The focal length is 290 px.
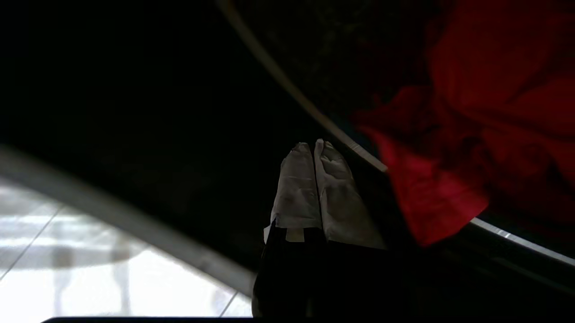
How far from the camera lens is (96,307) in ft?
1.514

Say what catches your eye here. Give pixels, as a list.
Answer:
- red garment (471,134)
